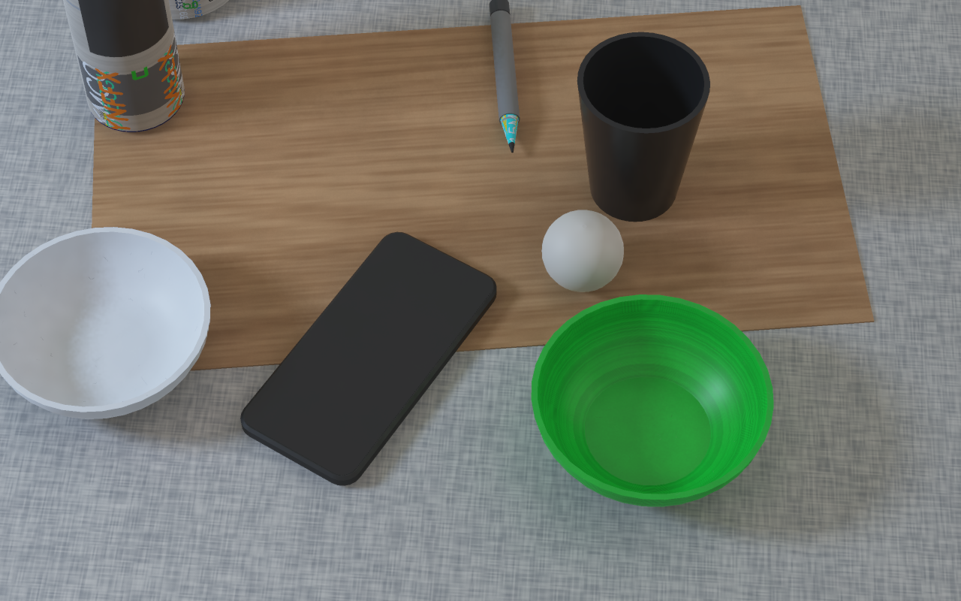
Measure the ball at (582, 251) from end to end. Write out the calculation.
Physical span ~ 4.1 cm
Endpoints: (582, 209), (582, 291)
Span in the image = 291 - 209 = 82 px
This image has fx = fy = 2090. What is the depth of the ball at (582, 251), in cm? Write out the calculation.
Distance from the camera = focal length * physical span / span in the image = 2090 * 4.1 / 82 = 104.5 cm
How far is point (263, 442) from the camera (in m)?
1.017
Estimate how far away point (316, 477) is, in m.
1.011
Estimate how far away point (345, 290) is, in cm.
106.3
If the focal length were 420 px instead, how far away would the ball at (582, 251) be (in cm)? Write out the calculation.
Distance from the camera = focal length * physical span / span in the image = 420 * 4.1 / 82 = 21.0 cm
